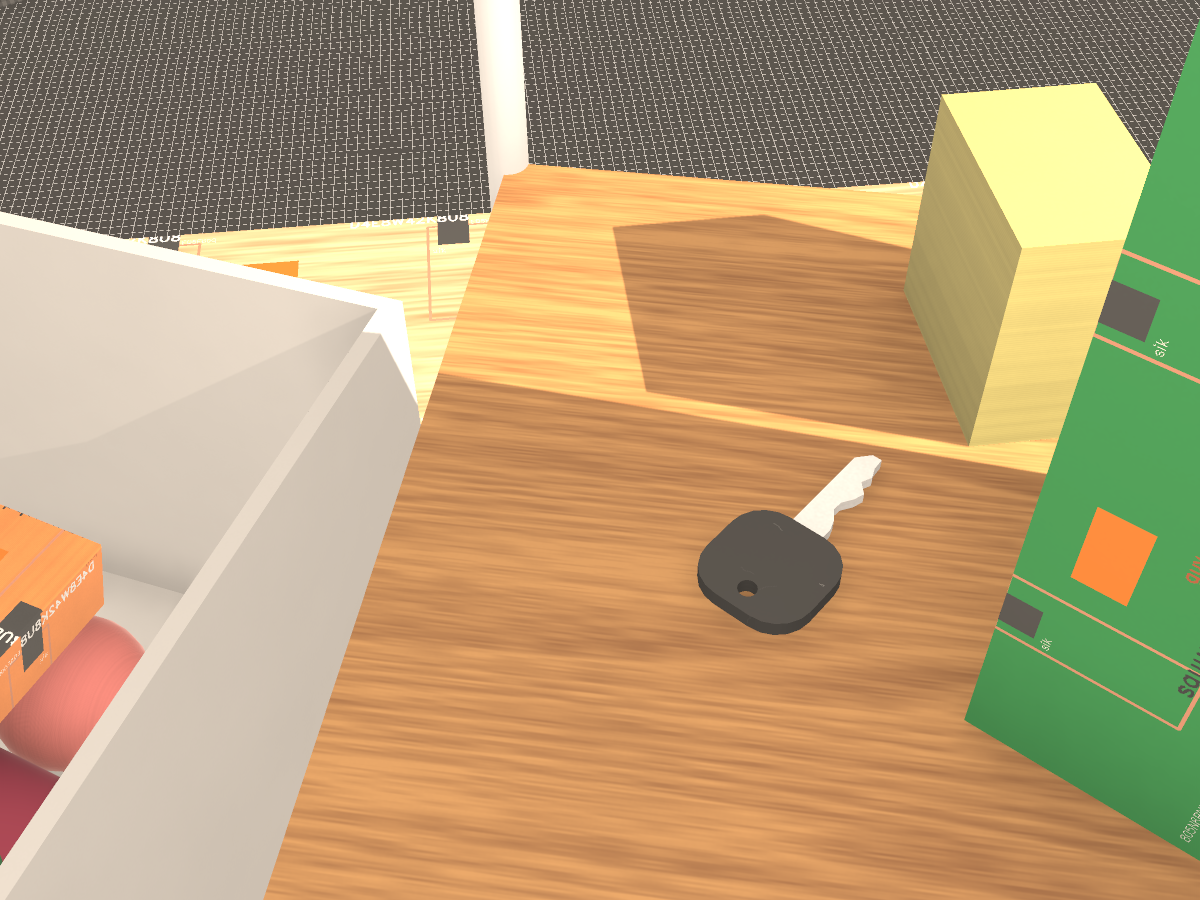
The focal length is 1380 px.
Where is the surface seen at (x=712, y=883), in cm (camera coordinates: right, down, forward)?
(1.9, 7.2, 22.9)

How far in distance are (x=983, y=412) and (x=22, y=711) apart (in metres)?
0.427

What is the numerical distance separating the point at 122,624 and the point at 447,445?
0.413 meters

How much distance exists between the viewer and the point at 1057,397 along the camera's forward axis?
0.289m

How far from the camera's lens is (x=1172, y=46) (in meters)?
2.381

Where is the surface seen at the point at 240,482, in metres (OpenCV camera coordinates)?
(-0.151, 0.014, 0.581)

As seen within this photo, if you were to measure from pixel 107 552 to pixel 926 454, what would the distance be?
1.572ft

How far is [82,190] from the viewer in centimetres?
212.9

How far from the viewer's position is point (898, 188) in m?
0.887

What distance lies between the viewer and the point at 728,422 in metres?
0.302

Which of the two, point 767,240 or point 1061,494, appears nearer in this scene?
point 1061,494

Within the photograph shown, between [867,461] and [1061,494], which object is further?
[867,461]

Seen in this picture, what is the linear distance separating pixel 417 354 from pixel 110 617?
0.739 ft

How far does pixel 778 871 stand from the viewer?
0.231 metres

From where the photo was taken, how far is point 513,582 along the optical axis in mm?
273

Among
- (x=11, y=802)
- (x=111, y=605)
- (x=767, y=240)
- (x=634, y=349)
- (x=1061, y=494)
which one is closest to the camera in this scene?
(x=1061, y=494)

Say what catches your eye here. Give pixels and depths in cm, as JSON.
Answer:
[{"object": "key", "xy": [782, 557], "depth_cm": 27.2}]

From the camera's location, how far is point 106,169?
2166mm
